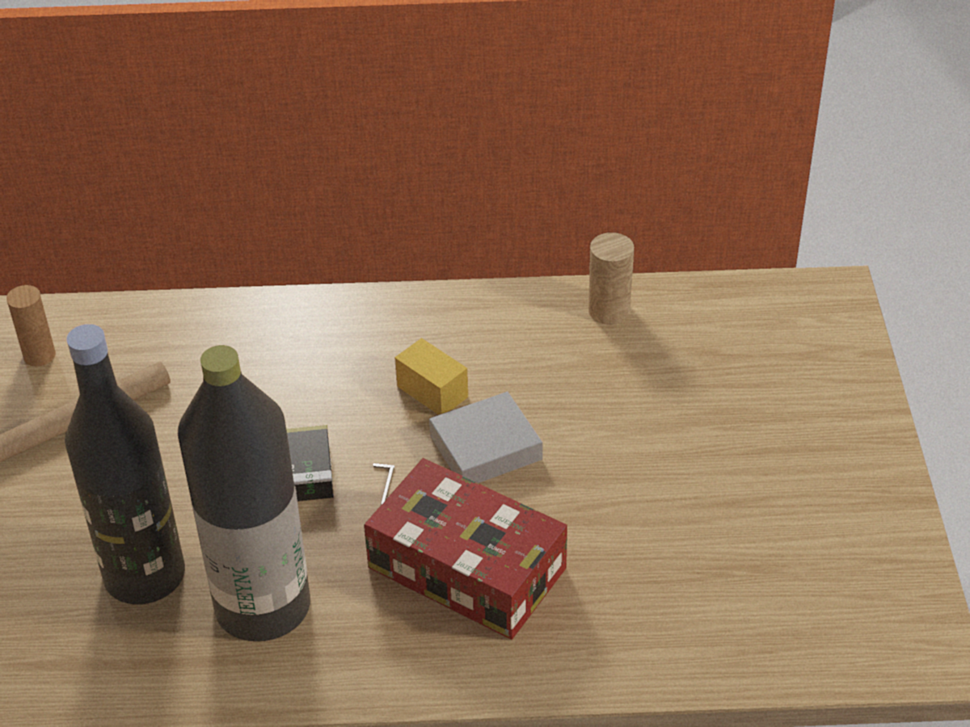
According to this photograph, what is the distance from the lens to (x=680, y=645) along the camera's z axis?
1519 millimetres

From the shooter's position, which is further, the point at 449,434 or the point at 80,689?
the point at 449,434

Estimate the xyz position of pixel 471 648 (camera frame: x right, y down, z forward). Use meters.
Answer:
(-0.012, 0.253, 1.522)

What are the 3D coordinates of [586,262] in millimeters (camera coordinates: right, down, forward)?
(137, -136, 2320)

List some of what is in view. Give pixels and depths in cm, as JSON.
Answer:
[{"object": "bottle", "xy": [244, 502], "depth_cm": 139.9}, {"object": "cylinder", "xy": [31, 325], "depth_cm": 174.8}]

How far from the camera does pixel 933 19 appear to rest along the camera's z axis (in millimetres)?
3690

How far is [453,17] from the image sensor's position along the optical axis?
204.1 centimetres

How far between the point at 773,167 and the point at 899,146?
4.111 feet

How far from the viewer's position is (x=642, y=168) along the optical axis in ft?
7.249

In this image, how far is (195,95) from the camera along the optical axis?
2.107 metres

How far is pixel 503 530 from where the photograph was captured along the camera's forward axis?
5.037ft

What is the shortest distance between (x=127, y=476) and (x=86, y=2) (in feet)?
8.474

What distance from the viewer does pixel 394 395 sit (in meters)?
1.748

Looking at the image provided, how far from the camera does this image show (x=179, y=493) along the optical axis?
1.658 metres

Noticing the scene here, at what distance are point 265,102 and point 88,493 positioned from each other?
78.8cm

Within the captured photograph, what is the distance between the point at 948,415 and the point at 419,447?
142.7cm

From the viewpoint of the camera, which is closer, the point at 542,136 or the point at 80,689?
the point at 80,689

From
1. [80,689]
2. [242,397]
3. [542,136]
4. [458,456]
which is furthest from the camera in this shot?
[542,136]
